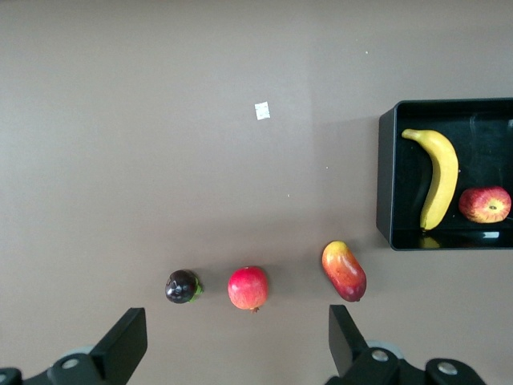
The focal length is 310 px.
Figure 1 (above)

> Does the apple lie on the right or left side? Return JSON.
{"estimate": "right"}
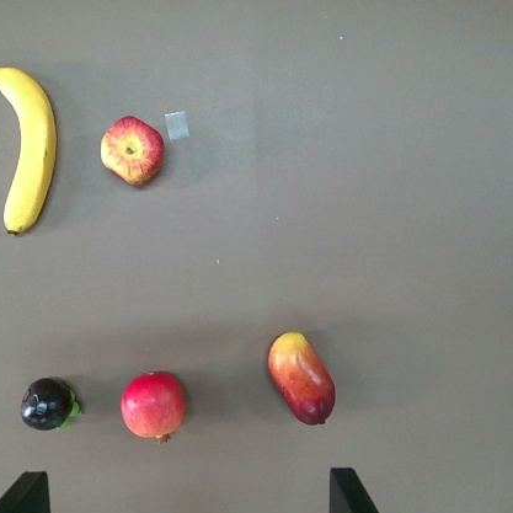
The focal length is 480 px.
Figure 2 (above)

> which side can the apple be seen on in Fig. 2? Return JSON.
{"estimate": "left"}
